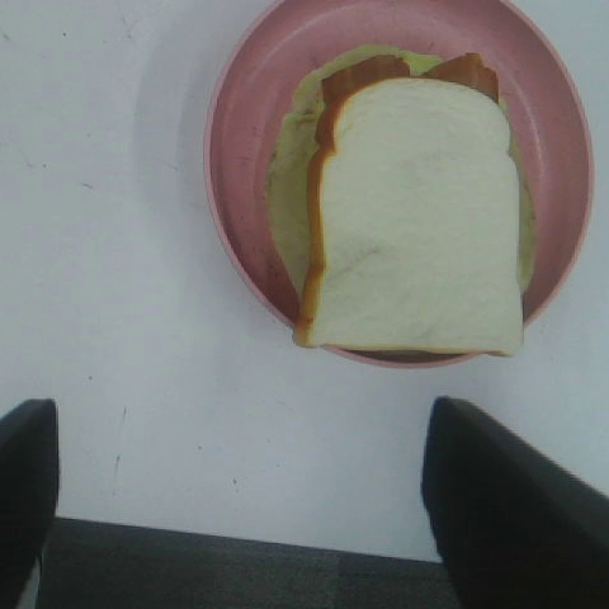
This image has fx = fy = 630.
> Q: Based on the wrist camera image, which vertical direction must the end effector shift to point directly at the round pink plate at column 245, row 141?
1: down
2: up
2
> How big is the gap between the gripper tips and the sandwich at column 416, row 216?
1: 21 cm
2: 55 cm
3: 34 cm
1
> If we only count the gripper's forward direction, how far is the round pink plate at column 245, row 141 from the fingertips?
1: 17 cm
2: 49 cm
3: 24 cm
4: 34 cm
3
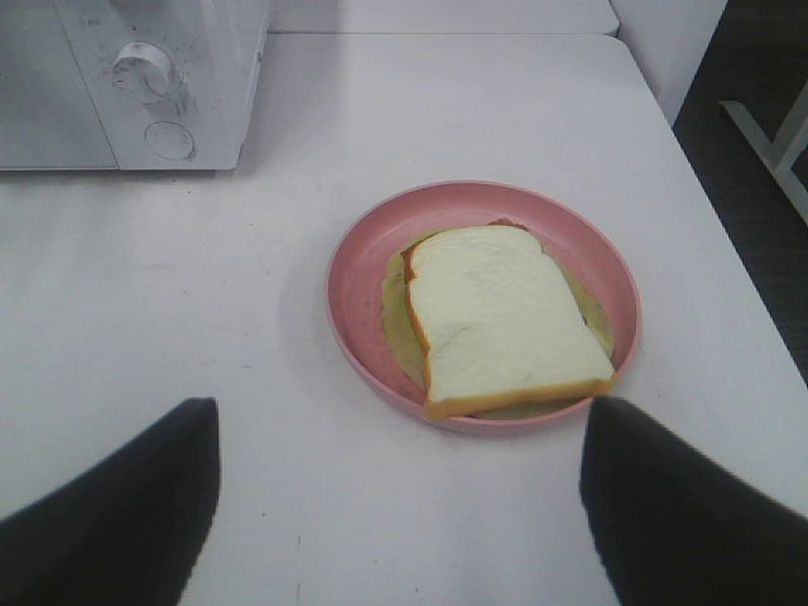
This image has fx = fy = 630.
> How big is the gap between the gripper tips and the sandwich at column 499, row 317?
1: 27 cm
2: 18 cm
1
> If we only count the gripper's forward direction, how far is the round pink plate at column 360, row 328 from the fingertips?
1: 12 cm
2: 19 cm
3: 29 cm
4: 44 cm
3
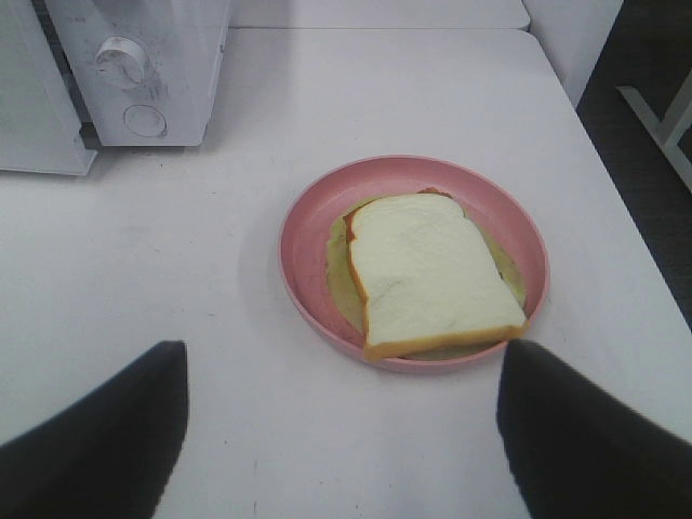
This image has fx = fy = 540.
> How big is the gap between the gripper tips and the sandwich at column 427, row 271?
1: 27 cm
2: 58 cm
3: 12 cm
1
> If we only count the gripper's forward direction, how far is the round pink plate at column 304, row 239 from the fingertips?
1: 58 cm
2: 18 cm
3: 32 cm
4: 105 cm
3
